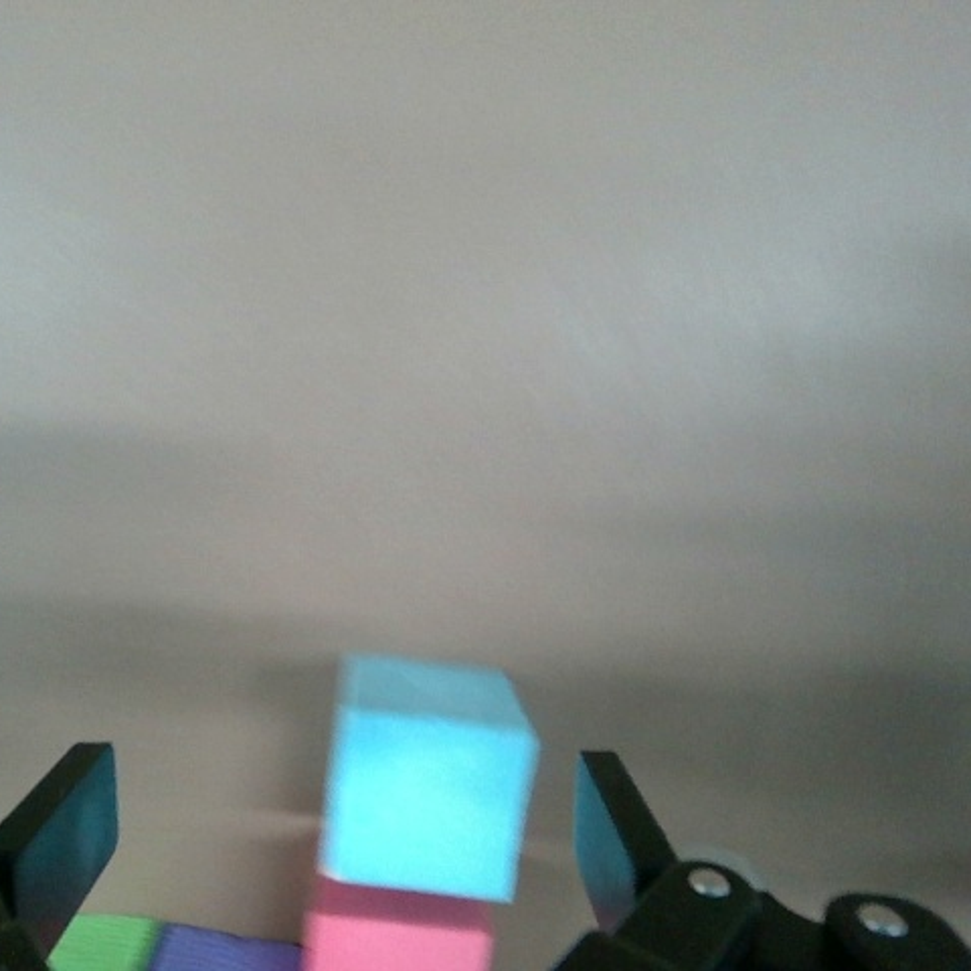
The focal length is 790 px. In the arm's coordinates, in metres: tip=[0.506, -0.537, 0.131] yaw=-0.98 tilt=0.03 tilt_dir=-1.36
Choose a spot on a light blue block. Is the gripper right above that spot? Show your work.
Light blue block: at (433, 759)
Spot straight below the gripper: (360, 618)
Error right in the picture ≈ 0.024 m
Error up in the picture ≈ -0.032 m
Picture right, in the arm's axes = (cos(yaw), sin(yaw)) = (cos(-0.98), sin(-0.98)) = (0.557, -0.830)
Picture up, in the arm's axes = (-sin(yaw), cos(yaw)) = (0.830, 0.557)
Move = error right × picture right + error up × picture up = 0.024 × (0.557, -0.830) + (-0.032) × (0.830, 0.557) = (-0.013, -0.038) m
Goal = tip + move = (0.506, -0.537) + (-0.013, -0.038) = (0.493, -0.575) m
Distance to move = √((-0.013)² + (-0.038)²) = 0.040 m
Lined up (within 0.02 m)? 0.040 ≥ 0.02, so no
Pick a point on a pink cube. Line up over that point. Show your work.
Pink cube: at (361, 929)
Spot straight below the gripper: (360, 618)
Error right in the picture ≈ 0.000 m
Error up in the picture ≈ -0.088 m
Picture right, in the arm's axes = (cos(yaw), sin(yaw)) = (cos(-0.98), sin(-0.98)) = (0.557, -0.830)
Picture up, in the arm's axes = (-sin(yaw), cos(yaw)) = (0.830, 0.557)
Move = error right × picture right + error up × picture up = 0.000 × (0.557, -0.830) + (-0.088) × (0.830, 0.557) = (-0.073, -0.049) m
Goal = tip + move = (0.506, -0.537) + (-0.073, -0.049) = (0.433, -0.586) m
Distance to move = √((-0.073)² + (-0.049)²) = 0.088 m
Lined up already (within 0.02 m)? 0.088 ≥ 0.02, so no
